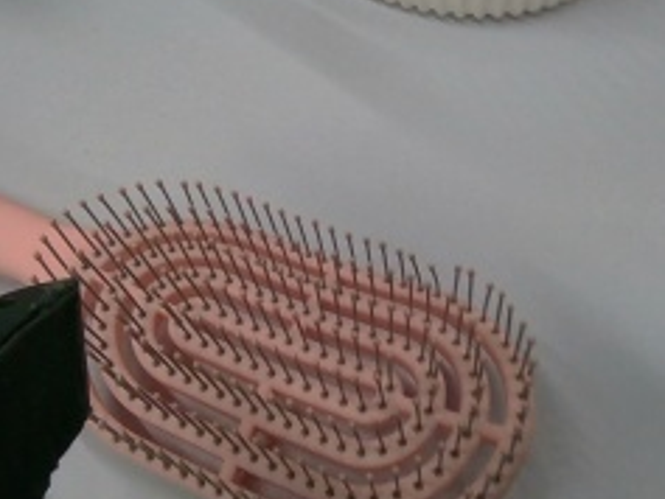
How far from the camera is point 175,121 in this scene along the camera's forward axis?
220 millimetres

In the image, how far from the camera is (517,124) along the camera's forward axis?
0.204 m

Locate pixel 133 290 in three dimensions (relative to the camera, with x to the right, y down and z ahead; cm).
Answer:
(-5.3, 1.1, 16.1)

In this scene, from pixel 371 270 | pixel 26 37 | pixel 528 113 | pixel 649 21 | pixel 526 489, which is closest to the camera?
pixel 526 489

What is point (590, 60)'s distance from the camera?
21.9cm

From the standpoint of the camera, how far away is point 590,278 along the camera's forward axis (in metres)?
0.168

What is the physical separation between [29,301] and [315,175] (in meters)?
0.135

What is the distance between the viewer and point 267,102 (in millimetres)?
222

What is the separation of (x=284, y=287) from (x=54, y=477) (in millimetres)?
74

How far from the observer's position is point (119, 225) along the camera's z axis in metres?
0.194

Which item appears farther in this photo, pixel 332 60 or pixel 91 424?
pixel 332 60

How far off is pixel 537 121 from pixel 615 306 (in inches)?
2.81

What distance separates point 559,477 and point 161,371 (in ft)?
0.318

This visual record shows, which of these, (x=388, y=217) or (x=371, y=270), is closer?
(x=371, y=270)

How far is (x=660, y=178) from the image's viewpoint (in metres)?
0.186

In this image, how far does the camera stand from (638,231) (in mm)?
175

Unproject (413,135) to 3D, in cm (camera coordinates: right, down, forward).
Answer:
(2.7, -3.8, 20.5)

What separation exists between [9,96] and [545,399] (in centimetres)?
22.4

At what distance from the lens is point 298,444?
0.138 meters

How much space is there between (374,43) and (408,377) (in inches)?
5.53

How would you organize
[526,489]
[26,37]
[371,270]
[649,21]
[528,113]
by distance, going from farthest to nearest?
1. [26,37]
2. [649,21]
3. [528,113]
4. [371,270]
5. [526,489]

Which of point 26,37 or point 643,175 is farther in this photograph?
point 26,37

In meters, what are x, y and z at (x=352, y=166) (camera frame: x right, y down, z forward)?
(0.006, -0.027, 0.199)
